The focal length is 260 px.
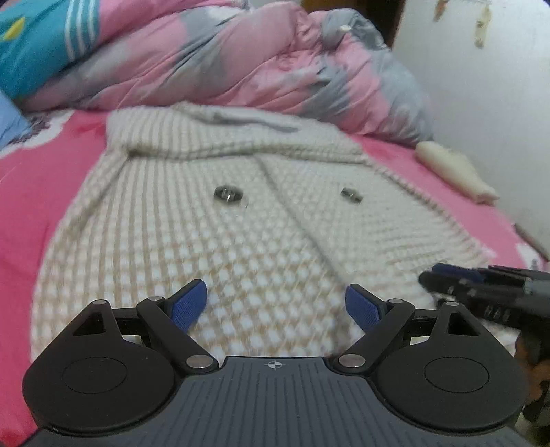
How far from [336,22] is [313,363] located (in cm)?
86.7

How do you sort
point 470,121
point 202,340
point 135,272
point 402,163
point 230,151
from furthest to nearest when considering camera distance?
point 470,121 > point 402,163 > point 230,151 > point 135,272 > point 202,340

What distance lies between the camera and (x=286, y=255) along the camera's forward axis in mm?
193

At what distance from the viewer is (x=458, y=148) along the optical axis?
4.287 feet

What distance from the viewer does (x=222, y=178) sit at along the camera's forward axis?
273 mm

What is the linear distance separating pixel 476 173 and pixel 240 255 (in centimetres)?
80.8

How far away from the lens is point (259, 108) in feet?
1.790

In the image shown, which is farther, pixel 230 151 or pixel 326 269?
pixel 230 151

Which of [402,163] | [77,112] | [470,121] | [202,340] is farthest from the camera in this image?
[470,121]

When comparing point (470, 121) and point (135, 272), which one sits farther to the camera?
point (470, 121)

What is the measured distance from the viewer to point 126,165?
0.248 metres

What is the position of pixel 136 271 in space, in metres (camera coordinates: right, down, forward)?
(-0.091, 0.029, 0.150)

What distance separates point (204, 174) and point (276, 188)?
81mm

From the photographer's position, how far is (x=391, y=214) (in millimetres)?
302

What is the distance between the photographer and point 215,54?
449 millimetres

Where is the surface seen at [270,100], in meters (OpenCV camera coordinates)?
(-0.012, -0.290, 0.542)

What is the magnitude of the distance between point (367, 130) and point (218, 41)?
46.8cm

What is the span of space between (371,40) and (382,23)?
5.661 ft

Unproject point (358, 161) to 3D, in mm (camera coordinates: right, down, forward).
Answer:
(146, -115, 427)

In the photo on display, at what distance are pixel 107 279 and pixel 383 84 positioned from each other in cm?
82.4

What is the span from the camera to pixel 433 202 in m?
0.349

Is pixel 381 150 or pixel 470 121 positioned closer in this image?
pixel 381 150

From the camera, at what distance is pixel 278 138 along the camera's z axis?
36.2cm
